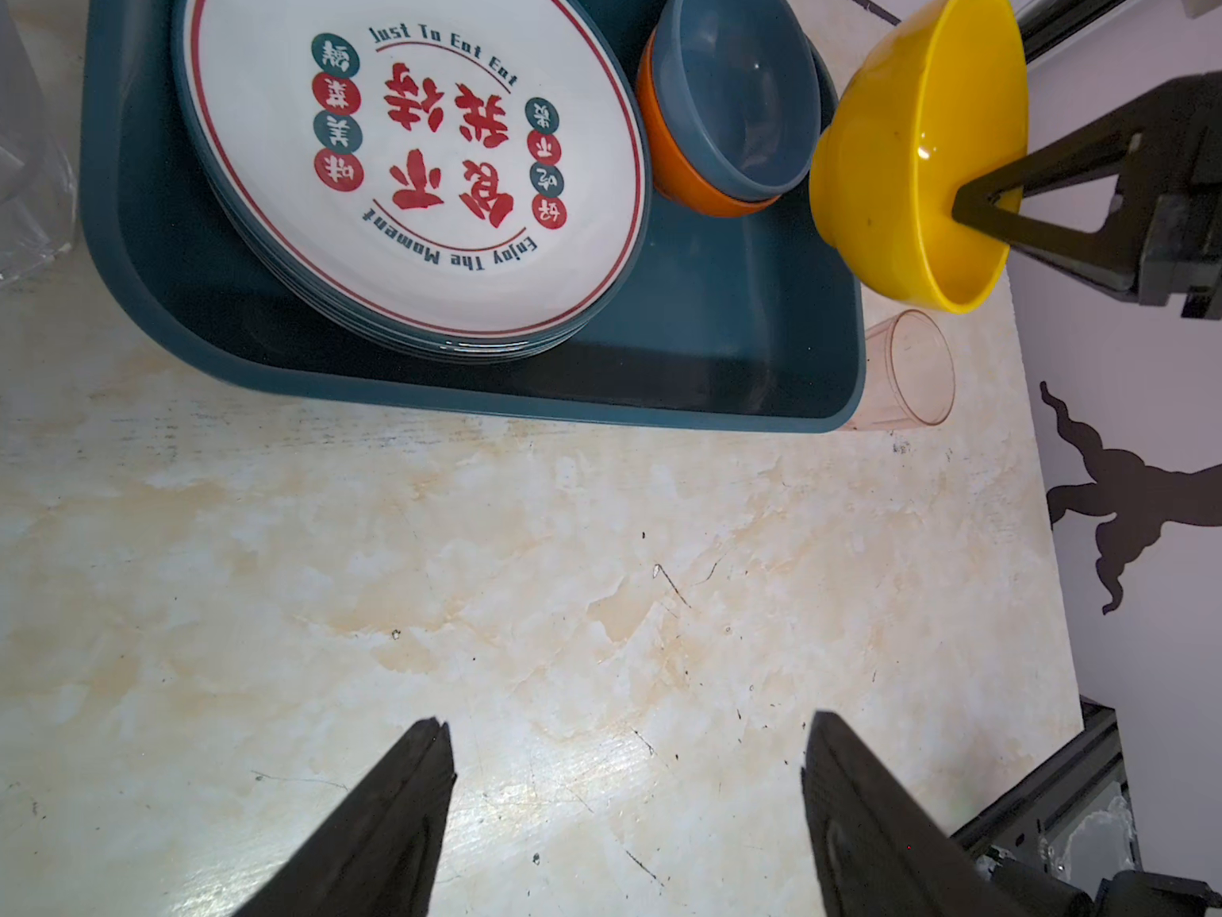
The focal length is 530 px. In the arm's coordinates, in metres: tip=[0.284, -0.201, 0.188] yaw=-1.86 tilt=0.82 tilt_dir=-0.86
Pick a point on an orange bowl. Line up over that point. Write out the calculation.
Orange bowl: pixel (684, 190)
Going straight down, the gripper lands at: (419, 636)
Error right in the image ≈ 0.119 m
Error up in the image ≈ 0.224 m
Image right, in the arm's axes = (cos(yaw), sin(yaw)) = (cos(-1.86), sin(-1.86)) = (-0.285, -0.958)
Image up, in the arm's axes = (-sin(yaw), cos(yaw)) = (0.958, -0.285)
Move = error right * image right + error up * image up = 0.119 * (-0.285, -0.958) + 0.224 * (0.958, -0.285) = (0.181, -0.178) m
Goal = tip + move = (0.284, -0.201) + (0.181, -0.178) = (0.465, -0.379) m
Length of the move = sqrt(0.181^2 + (-0.178)^2) = 0.254 m
Lined up already (within 0.02 m)? 0.254 >= 0.02, so no
